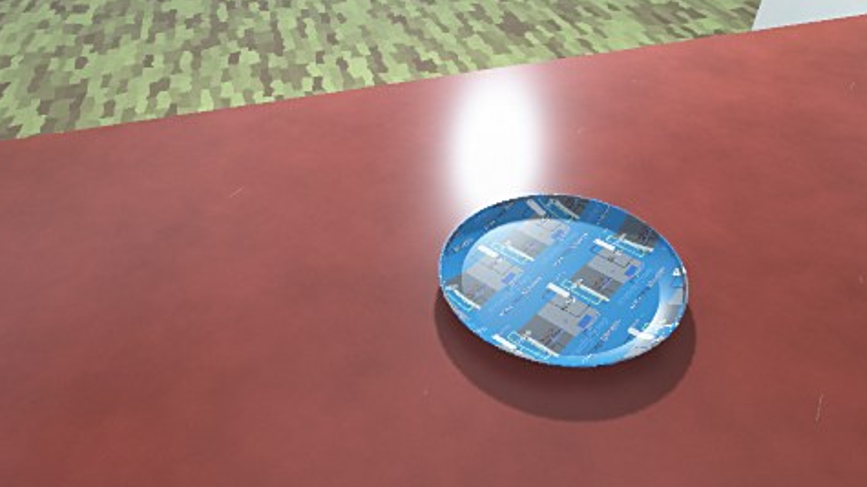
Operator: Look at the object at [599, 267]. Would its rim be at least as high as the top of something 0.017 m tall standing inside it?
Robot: no
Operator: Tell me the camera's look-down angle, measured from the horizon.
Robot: about 41°
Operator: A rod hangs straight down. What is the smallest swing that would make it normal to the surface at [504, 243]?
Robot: about 0°
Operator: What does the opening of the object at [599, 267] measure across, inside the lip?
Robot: about 0.140 m
